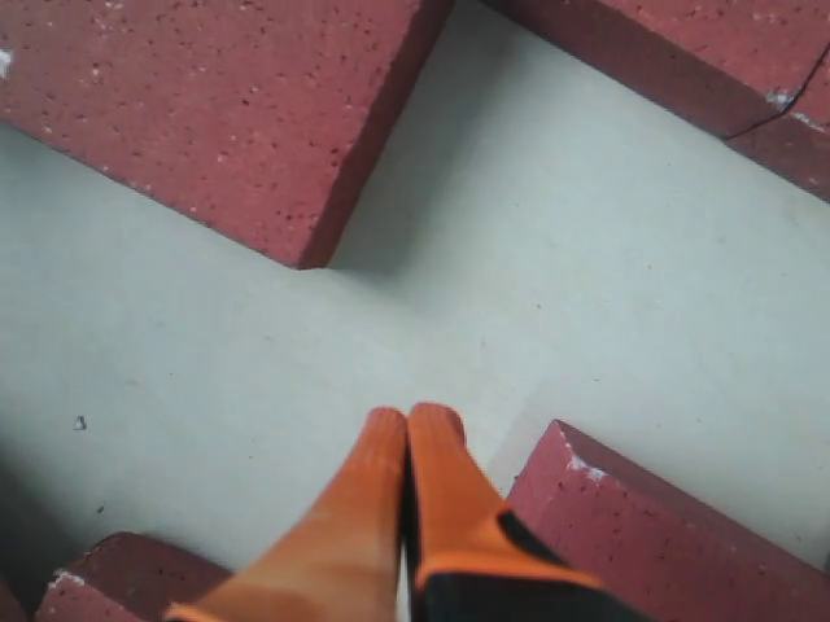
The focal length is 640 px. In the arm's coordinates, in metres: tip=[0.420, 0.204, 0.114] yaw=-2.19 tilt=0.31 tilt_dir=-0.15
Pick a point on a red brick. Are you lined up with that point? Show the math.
Red brick: at (131, 577)
Spot straight below the gripper: (452, 338)
Offset right in the image: about -0.109 m
Offset up in the image: about -0.084 m
Image right, in the arm's axes = (cos(yaw), sin(yaw)) = (cos(-2.19), sin(-2.19)) = (-0.580, -0.814)
Image up, in the arm's axes = (-sin(yaw), cos(yaw)) = (0.814, -0.580)
Move = offset right * image right + offset up * image up = -0.109 * (-0.580, -0.814) + (-0.084) * (0.814, -0.580) = (-0.005, 0.137) m
New position = tip + move = (0.420, 0.204) + (-0.005, 0.137) = (0.415, 0.341) m
Distance to move = sqrt((-0.005)^2 + 0.137^2) = 0.137 m
Lined up (within 0.02 m)? 0.137 >= 0.02, so no
